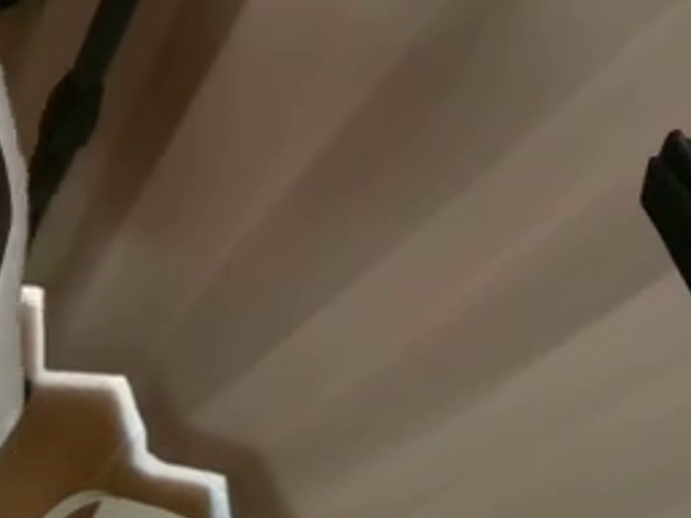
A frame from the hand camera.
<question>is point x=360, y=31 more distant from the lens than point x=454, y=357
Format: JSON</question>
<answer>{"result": false}</answer>
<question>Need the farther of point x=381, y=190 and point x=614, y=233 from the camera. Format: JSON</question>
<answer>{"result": "point x=381, y=190"}</answer>
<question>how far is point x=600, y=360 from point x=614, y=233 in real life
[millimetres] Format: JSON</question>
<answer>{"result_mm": 131}</answer>
